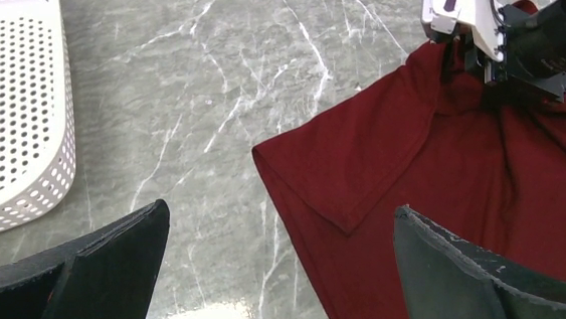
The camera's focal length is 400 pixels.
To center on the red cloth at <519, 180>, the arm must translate right.
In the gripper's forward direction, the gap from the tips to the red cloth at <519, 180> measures 6.5 in.
